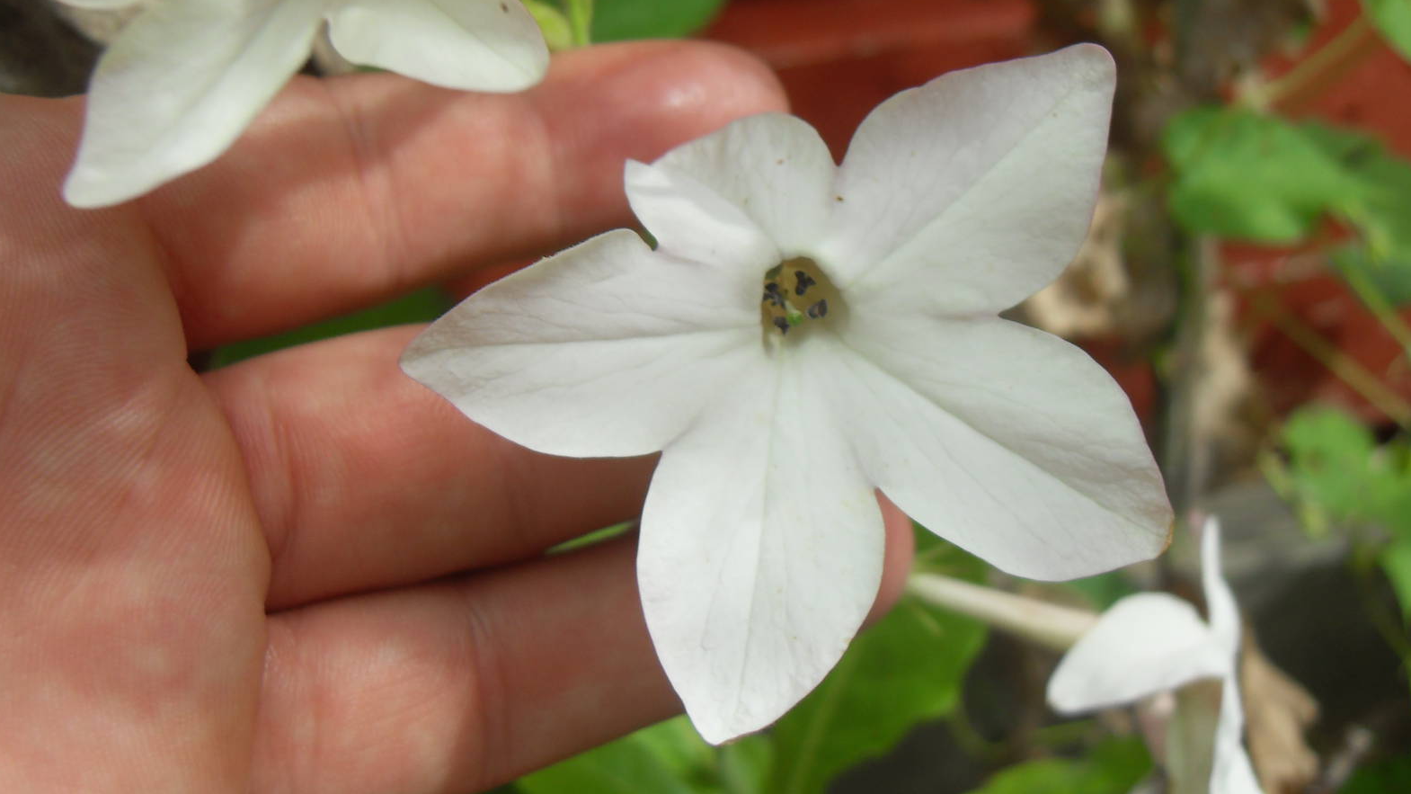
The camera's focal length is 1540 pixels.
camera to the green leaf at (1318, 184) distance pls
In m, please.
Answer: Roughly 0.209 m
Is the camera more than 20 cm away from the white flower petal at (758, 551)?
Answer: Nope
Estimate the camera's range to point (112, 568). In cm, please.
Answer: Roughly 14.0 cm
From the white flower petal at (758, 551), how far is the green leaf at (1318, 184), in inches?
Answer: Roughly 4.5 in
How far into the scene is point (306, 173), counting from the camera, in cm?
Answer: Roughly 16.0 cm
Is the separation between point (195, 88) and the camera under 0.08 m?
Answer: Nope
